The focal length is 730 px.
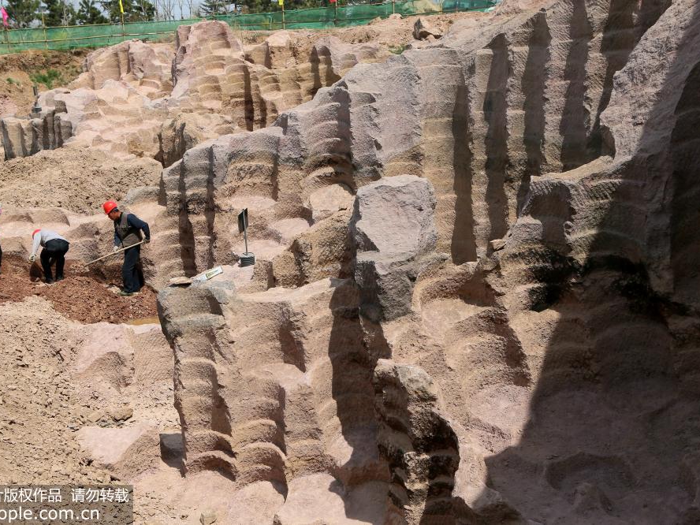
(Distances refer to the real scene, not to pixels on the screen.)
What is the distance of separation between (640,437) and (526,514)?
1.05m

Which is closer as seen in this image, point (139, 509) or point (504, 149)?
point (139, 509)

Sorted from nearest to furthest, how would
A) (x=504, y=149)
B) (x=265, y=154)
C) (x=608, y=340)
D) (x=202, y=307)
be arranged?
(x=608, y=340) < (x=202, y=307) < (x=504, y=149) < (x=265, y=154)

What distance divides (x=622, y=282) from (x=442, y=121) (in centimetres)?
377

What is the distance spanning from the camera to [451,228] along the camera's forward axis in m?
8.56

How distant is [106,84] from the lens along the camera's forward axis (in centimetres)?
1824

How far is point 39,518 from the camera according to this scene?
5554 millimetres

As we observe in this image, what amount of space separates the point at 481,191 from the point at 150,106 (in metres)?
10.3

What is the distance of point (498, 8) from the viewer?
9.45 metres

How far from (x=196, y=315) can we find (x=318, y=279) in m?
1.14

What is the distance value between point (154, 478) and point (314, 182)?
416cm

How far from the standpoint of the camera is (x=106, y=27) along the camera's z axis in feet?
102

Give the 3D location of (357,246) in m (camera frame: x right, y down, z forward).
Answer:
(0.06, -0.13, 5.76)

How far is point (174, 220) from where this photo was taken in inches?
431

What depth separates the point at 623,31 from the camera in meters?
7.15

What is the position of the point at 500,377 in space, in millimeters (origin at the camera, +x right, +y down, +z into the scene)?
(1134, 872, 5571)

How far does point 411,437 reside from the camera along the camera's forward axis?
497 centimetres

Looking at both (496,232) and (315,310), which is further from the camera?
(496,232)

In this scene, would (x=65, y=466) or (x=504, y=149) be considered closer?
(x=65, y=466)

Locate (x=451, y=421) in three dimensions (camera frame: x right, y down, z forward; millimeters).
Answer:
(663, 1040, 4823)

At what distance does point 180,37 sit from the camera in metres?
19.4

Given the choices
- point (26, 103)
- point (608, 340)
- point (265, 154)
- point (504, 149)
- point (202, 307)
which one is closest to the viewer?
point (608, 340)

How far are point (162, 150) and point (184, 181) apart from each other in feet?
12.1
